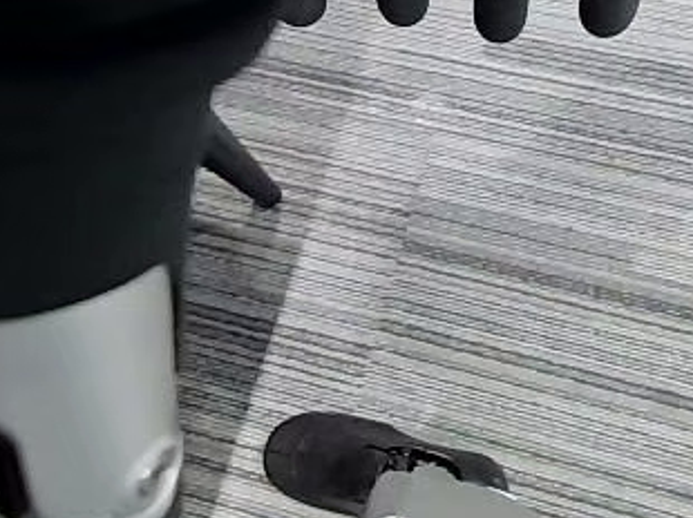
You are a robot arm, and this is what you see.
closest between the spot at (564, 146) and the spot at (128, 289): The spot at (128, 289)
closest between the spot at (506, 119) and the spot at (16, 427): The spot at (16, 427)
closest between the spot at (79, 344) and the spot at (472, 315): The spot at (79, 344)
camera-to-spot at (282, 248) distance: 62.9 cm
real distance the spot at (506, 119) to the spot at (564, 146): 5.8 cm
